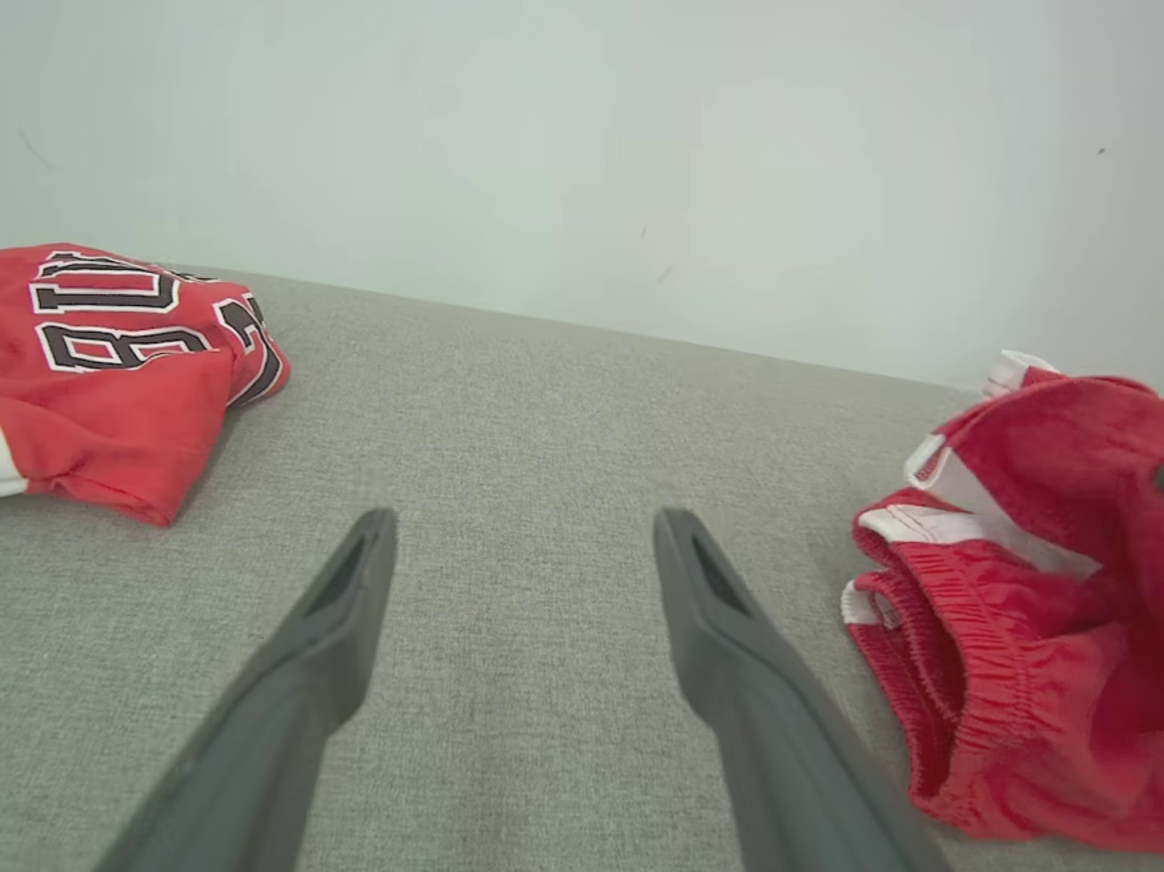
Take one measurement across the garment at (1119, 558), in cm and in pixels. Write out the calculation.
Actual size: about 13.9 cm
Opposite edges: (1094, 842), (1135, 384)
Apparent size = sqrt((1135 - 1094)^2 + (842 - 384)^2) = 460 px
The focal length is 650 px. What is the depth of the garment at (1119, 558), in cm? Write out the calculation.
Distance from the camera = focal length * actual size / apparent size = 650 * 13.9 / 460 = 19.6 cm
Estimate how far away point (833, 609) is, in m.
0.252
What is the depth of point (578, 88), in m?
0.534
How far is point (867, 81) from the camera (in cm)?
54.1
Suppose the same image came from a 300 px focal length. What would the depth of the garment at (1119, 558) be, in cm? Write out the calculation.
Distance from the camera = focal length * actual size / apparent size = 300 * 13.9 / 460 = 9.1 cm
